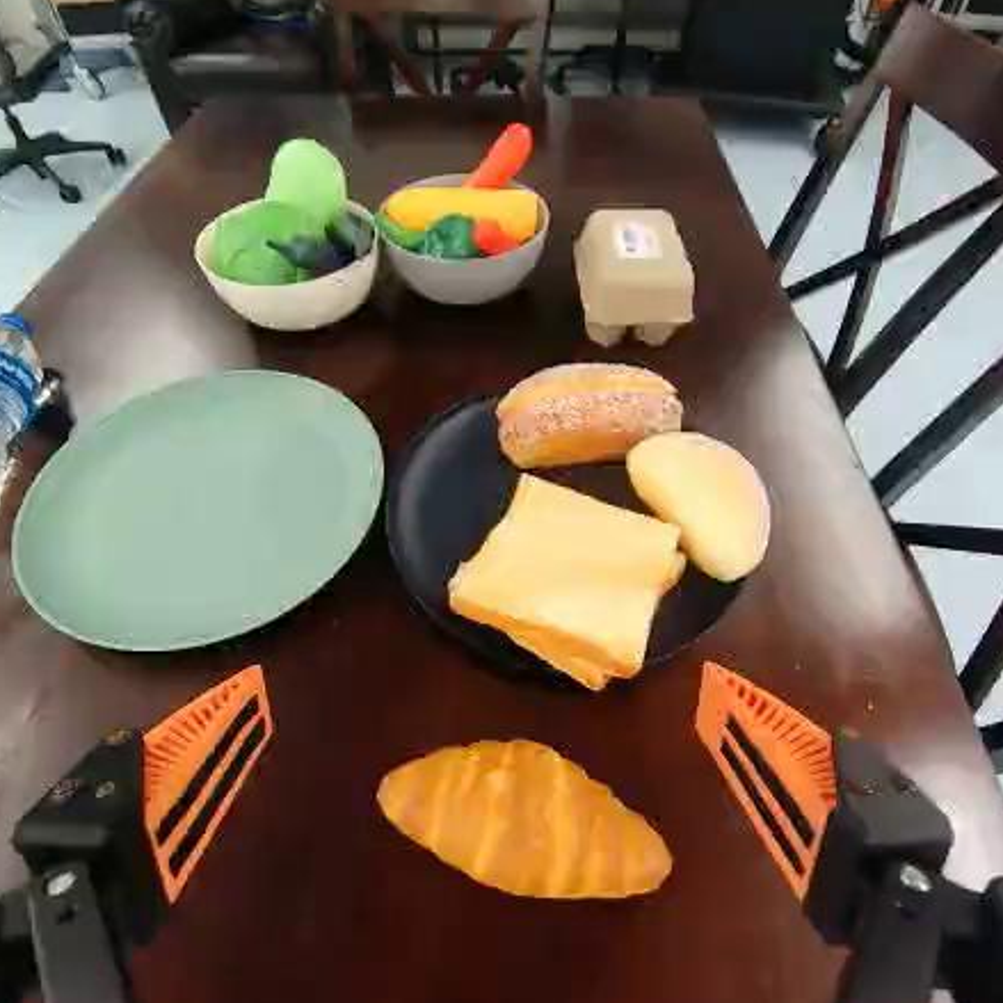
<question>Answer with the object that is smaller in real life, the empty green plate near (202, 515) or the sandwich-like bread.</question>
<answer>The sandwich-like bread</answer>
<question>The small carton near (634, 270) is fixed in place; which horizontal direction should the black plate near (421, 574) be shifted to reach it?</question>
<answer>Right</answer>
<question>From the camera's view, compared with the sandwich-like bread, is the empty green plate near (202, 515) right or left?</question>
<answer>Left</answer>
